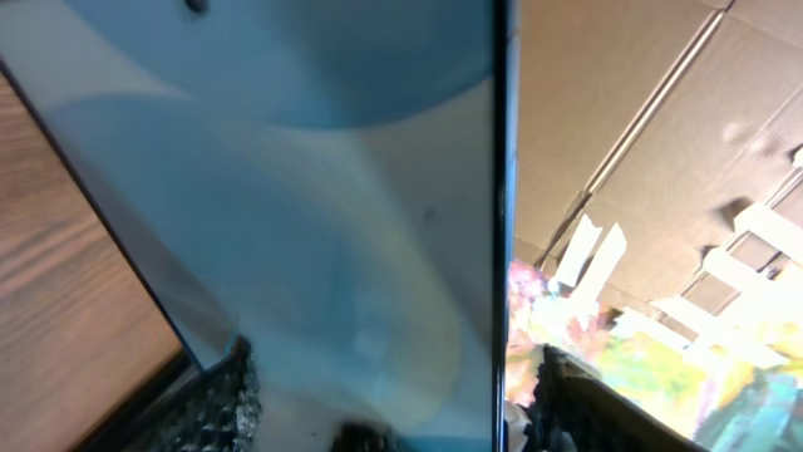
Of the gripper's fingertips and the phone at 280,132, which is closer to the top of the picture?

The phone at 280,132.

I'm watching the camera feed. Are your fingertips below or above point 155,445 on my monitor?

Above.

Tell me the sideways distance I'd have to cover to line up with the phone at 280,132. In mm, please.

Left: 14 mm.

